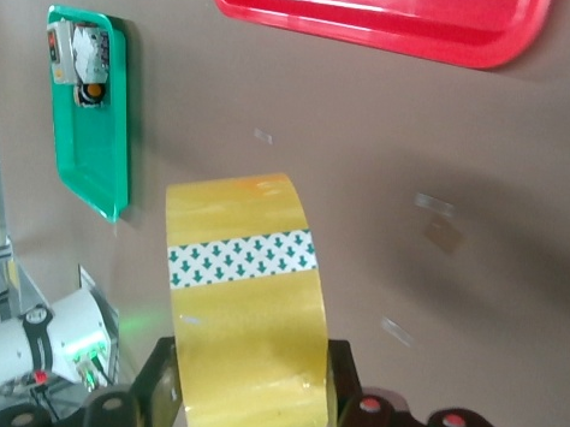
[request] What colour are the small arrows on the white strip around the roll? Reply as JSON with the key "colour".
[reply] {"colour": "green"}
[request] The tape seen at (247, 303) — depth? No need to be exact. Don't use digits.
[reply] eighteen centimetres
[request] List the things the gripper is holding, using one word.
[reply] Tape
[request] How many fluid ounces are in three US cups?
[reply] Three US cups equal 24 US fluid ounces.
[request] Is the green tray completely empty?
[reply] No, it has items in it.
